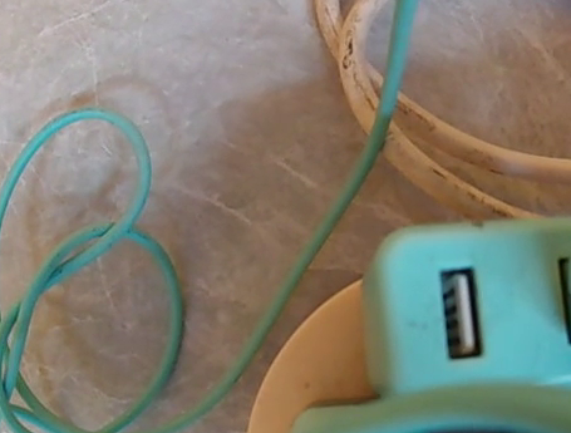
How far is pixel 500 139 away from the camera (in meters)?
0.145

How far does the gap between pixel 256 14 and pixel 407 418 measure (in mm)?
128

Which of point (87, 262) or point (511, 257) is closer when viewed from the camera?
point (511, 257)

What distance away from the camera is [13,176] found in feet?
0.508

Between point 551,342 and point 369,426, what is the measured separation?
2.9 centimetres

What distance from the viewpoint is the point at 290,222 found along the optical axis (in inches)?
5.76

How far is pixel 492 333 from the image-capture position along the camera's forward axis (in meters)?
0.069

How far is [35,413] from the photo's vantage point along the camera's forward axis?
5.68 inches

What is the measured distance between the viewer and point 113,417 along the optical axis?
0.143m

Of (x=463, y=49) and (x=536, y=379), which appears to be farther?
(x=463, y=49)

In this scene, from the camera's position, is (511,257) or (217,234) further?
(217,234)

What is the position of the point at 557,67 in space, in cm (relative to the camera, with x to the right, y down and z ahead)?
(8.4, -5.0, 14.6)

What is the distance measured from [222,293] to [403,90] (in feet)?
0.252

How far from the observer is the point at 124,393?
0.473 feet

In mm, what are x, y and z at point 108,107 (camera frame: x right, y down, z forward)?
(-55, -34, 155)

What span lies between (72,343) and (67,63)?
89mm

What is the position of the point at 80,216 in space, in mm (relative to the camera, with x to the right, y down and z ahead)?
(-62, -1, 151)

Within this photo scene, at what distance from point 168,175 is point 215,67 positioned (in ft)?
0.114

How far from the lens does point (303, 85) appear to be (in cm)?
15.1

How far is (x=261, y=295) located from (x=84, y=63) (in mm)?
95

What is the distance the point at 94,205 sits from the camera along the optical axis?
0.151 meters
